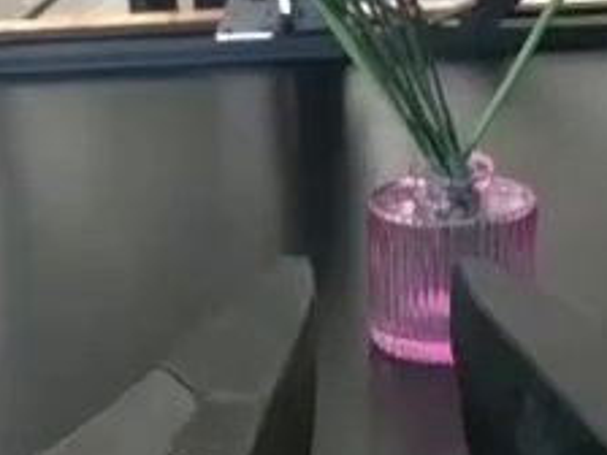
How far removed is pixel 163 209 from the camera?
0.511 m

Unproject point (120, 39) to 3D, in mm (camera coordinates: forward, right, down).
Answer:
(763, -161, -166)

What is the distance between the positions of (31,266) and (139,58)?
320 mm

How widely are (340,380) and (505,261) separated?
8.2 centimetres

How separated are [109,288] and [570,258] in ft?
0.752

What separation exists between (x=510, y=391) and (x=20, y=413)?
0.308 meters

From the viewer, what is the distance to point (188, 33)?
76.5 cm

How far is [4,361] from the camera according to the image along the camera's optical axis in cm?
38.9

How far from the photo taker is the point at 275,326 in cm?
8.5

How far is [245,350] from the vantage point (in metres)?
0.079

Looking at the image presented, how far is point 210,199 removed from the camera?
20.40 inches

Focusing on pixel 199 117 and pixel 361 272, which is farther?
pixel 199 117

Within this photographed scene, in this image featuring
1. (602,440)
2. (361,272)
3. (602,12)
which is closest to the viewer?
(602,440)

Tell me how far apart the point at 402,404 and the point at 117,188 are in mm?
260

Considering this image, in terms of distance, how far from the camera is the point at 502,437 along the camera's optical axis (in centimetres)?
8.9

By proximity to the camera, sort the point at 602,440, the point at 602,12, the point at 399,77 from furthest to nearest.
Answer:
the point at 602,12 → the point at 399,77 → the point at 602,440

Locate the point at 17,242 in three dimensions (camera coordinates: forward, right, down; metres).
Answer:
(0.484, -0.157, 0.008)

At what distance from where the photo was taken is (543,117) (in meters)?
0.600

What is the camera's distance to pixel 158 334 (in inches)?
15.78

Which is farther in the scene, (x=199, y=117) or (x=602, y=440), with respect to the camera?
(x=199, y=117)

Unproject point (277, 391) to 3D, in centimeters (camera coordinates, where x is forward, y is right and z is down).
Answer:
(7.2, -0.2, 1.3)

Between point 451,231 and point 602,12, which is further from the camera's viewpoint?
point 602,12
